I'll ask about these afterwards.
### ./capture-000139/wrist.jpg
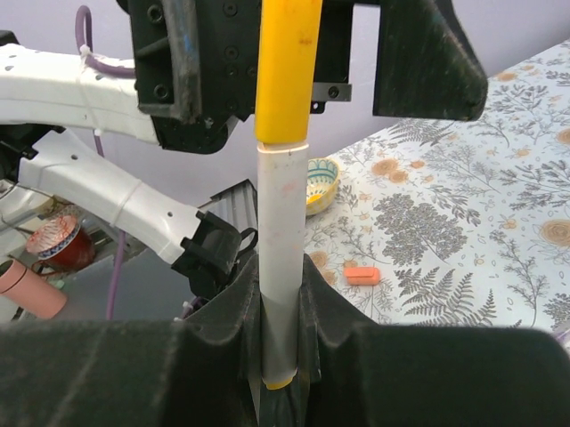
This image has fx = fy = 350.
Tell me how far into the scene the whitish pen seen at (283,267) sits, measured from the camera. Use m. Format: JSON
{"value_m": 0.097}
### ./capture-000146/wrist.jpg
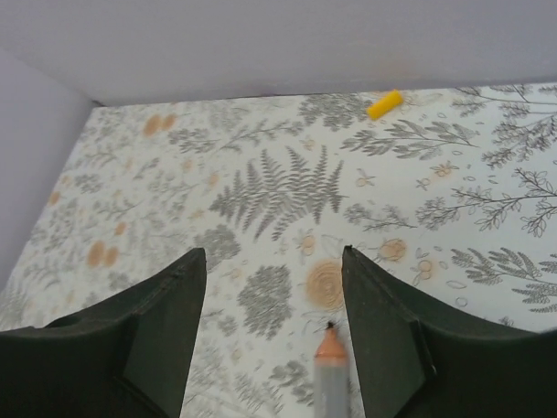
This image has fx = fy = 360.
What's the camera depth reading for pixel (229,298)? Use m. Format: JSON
{"value_m": 0.334}
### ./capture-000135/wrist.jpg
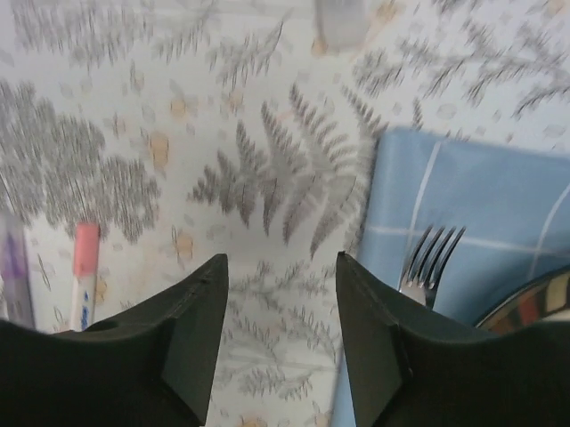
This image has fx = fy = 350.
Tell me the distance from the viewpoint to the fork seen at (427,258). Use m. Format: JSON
{"value_m": 0.210}
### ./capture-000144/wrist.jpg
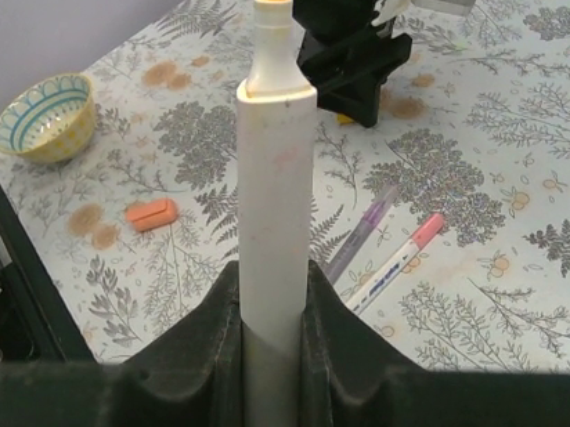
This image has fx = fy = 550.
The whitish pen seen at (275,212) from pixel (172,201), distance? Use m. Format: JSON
{"value_m": 0.422}
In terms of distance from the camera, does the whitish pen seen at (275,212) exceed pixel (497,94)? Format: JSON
{"value": false}
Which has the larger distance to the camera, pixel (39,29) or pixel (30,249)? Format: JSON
{"value": "pixel (39,29)"}
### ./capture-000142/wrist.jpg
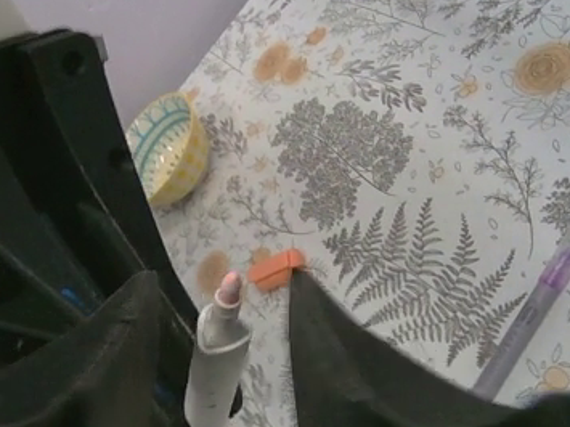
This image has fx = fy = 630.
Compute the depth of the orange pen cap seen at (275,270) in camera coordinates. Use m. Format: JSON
{"value_m": 0.477}
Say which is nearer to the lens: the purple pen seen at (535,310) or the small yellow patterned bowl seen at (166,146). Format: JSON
{"value": "purple pen"}
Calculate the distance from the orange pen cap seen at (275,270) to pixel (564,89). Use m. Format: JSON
{"value_m": 0.229}
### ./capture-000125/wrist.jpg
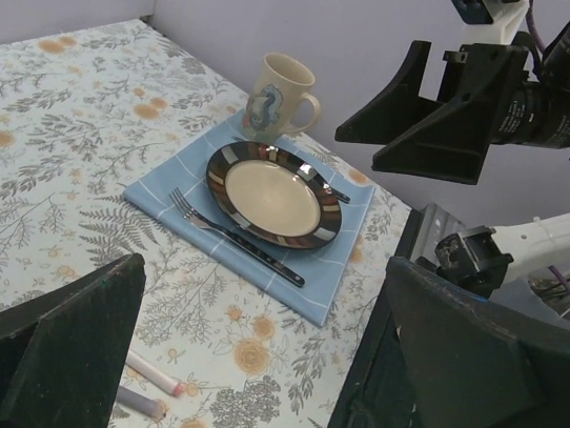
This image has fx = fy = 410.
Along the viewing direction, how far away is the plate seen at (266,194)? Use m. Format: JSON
{"value_m": 0.638}
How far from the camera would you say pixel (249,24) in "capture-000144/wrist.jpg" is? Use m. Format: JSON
{"value_m": 0.669}
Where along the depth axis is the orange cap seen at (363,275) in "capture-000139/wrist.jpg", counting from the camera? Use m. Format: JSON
{"value_m": 0.447}
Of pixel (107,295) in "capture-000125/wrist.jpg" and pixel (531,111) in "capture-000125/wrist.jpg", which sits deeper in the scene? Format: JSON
{"value": "pixel (531,111) in \"capture-000125/wrist.jpg\""}
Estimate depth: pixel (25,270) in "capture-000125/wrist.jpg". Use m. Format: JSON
{"value_m": 0.407}
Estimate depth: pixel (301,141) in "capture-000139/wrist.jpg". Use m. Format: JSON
{"value_m": 0.083}
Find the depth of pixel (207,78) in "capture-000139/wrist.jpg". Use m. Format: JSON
{"value_m": 0.160}
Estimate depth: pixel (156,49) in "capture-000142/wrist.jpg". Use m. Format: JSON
{"value_m": 0.729}
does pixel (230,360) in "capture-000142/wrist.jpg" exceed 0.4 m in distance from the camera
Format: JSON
{"value": false}
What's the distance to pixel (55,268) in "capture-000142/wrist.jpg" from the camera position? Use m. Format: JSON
{"value_m": 0.169}
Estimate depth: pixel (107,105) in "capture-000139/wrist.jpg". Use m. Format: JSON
{"value_m": 0.288}
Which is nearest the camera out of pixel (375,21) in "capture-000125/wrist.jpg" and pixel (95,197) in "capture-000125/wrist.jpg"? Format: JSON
{"value": "pixel (95,197) in \"capture-000125/wrist.jpg\""}
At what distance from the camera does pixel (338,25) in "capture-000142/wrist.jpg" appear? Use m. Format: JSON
{"value_m": 0.578}
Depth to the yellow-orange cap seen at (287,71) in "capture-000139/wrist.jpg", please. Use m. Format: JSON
{"value_m": 0.073}
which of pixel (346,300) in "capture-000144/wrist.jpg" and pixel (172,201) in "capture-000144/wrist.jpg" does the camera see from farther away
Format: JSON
{"value": "pixel (172,201) in \"capture-000144/wrist.jpg\""}
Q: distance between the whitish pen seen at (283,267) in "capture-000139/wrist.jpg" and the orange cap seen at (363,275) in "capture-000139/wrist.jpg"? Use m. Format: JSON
{"value_m": 0.369}
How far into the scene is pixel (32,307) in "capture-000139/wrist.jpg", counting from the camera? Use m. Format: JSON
{"value_m": 0.697}
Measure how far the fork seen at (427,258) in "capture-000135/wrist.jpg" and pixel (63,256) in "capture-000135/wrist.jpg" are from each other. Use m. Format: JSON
{"value_m": 0.222}
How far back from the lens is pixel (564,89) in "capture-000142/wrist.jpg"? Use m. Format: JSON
{"value_m": 0.404}
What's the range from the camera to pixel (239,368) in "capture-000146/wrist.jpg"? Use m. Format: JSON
{"value_m": 0.301}
